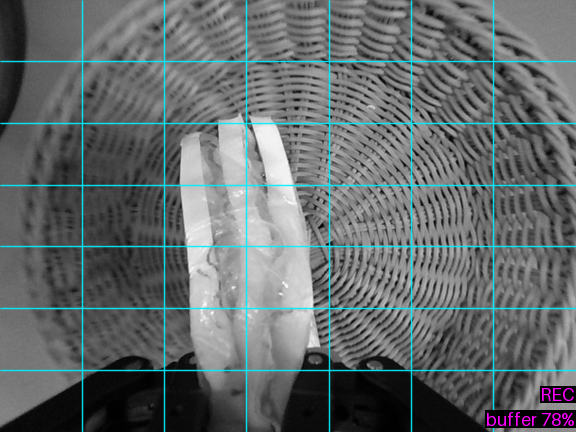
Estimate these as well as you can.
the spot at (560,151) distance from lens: 159 millimeters
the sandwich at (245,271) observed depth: 125 millimeters
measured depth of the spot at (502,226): 195 millimeters
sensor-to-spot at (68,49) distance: 221 millimeters
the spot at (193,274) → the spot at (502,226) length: 170 millimeters
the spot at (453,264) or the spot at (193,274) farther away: The spot at (453,264)
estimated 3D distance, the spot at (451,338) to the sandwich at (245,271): 161 millimeters
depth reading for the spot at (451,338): 219 millimeters
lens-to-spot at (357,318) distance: 220 millimeters
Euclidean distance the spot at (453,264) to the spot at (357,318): 67 millimeters
